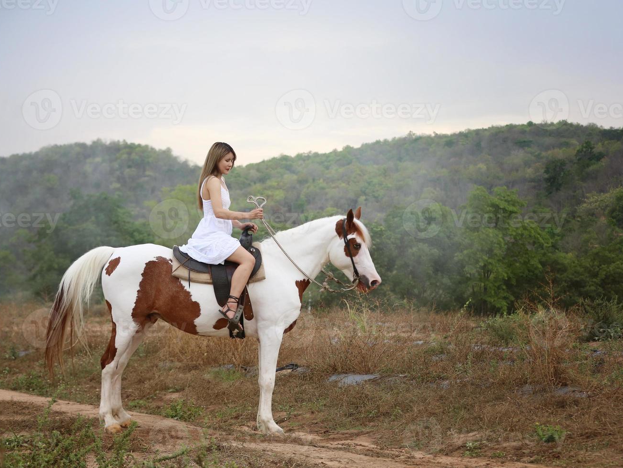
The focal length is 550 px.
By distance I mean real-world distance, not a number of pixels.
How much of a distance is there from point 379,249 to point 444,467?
506 inches

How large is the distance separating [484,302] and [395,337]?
7471mm

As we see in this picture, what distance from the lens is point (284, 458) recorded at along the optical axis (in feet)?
14.2

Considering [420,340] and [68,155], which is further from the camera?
[68,155]

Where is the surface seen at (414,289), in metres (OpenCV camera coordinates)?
(2.95, 1.58, 15.69)

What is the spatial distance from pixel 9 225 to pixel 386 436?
36673 millimetres

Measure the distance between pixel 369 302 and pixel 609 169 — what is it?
14.7 metres

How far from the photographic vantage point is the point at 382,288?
16.0 meters

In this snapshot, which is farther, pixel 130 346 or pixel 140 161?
pixel 140 161

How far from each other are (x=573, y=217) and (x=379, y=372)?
658 inches

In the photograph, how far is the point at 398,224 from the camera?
1723 cm

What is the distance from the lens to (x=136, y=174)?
4733cm

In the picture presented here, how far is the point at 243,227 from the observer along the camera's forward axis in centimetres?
580

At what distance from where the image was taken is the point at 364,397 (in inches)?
246

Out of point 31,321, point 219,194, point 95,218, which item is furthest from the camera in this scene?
point 95,218

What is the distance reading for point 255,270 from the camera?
566 centimetres

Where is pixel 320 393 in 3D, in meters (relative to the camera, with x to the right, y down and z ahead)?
(0.11, 1.98, 6.84)

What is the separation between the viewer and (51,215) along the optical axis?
35.6 metres

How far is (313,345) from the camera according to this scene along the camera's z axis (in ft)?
27.4

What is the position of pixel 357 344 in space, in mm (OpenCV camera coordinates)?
(628, 1507, 7559)

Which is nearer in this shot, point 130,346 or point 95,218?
point 130,346

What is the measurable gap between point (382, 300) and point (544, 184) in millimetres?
16008

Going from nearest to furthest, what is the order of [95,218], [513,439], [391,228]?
[513,439] < [391,228] < [95,218]
